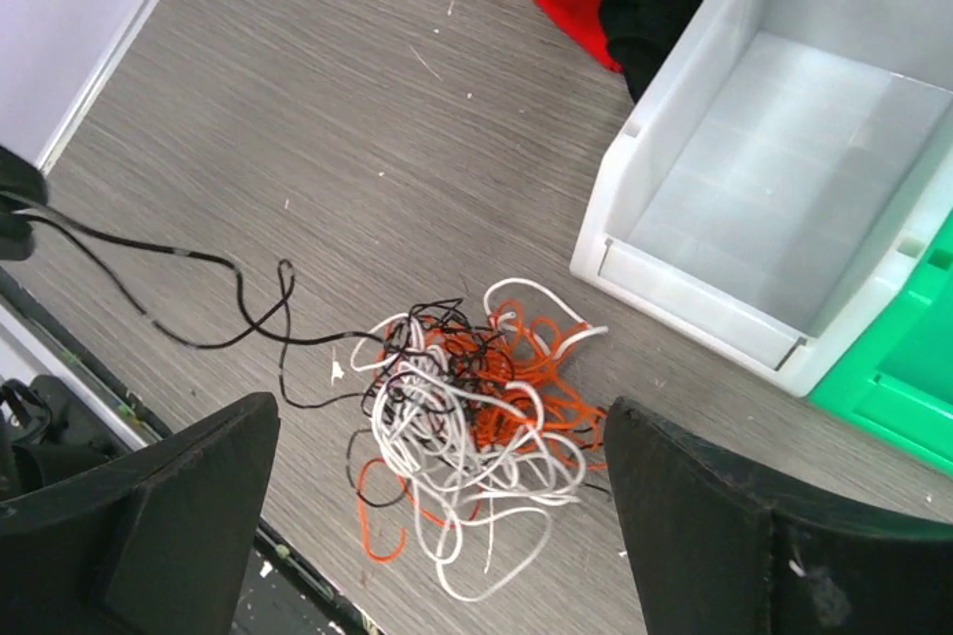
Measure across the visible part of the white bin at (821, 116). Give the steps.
True span: about 12.2 cm
Opposite edges: (673, 51), (941, 225)
Apparent span = sqrt((941 - 673)^2 + (225 - 51)^2) = 320 px
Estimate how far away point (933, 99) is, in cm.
28.6
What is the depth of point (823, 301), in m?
0.285
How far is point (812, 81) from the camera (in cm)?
30.5
